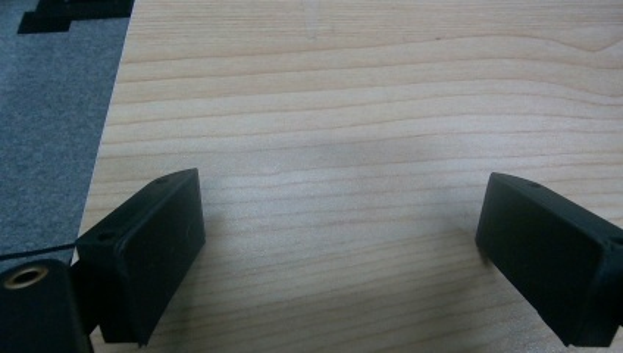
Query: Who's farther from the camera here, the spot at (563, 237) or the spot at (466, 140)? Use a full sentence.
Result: Of the two, the spot at (563, 237) and the spot at (466, 140), the farther is the spot at (466, 140).
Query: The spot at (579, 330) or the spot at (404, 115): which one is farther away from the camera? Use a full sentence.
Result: Looking at the spot at (579, 330) and the spot at (404, 115), the one further back is the spot at (404, 115).
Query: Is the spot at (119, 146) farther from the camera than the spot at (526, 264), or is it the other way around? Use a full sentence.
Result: Between the spot at (119, 146) and the spot at (526, 264), the one lying at greater depth is the spot at (119, 146).
